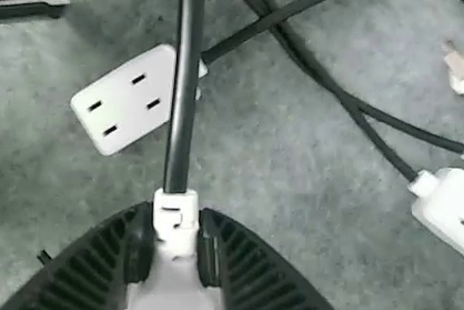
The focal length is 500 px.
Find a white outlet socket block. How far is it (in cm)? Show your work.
Location: (125, 103)
Endpoints: (116, 68), (154, 129)
Size in pixels = √((154 − 116)² + (129 − 68)²) = 72 px
Real size ≈ 3.0 cm
Depth = focal length × real size ÷ size in pixels = 500 × 3.0 ÷ 72 = 20.8 cm
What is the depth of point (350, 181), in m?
0.238
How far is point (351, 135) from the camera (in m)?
0.238
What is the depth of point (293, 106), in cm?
23.7
